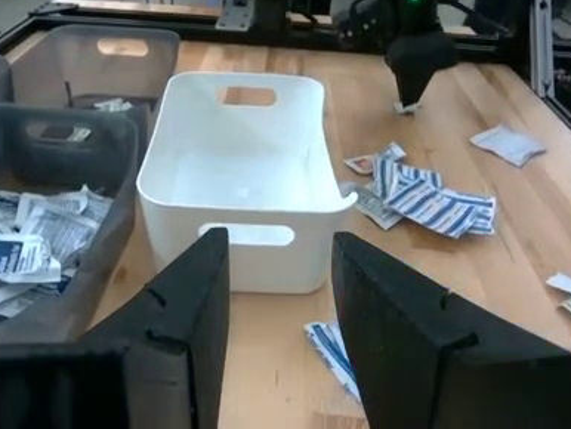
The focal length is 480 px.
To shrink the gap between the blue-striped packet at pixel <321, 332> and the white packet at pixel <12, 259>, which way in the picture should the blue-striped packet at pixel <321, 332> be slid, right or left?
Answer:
Left.
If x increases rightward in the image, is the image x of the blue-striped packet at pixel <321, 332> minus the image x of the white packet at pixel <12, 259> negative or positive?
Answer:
Positive.
